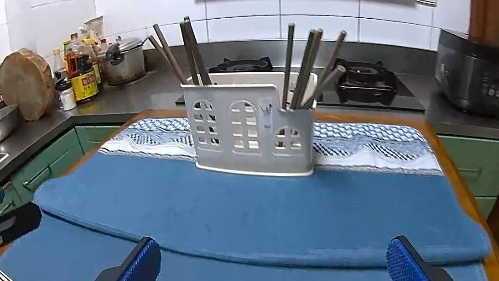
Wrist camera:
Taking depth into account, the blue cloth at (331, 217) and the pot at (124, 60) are 111.6 cm apart.
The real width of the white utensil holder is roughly 18.7 cm.
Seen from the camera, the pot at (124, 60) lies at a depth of 104.2 cm.
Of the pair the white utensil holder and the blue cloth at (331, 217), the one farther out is the white utensil holder.
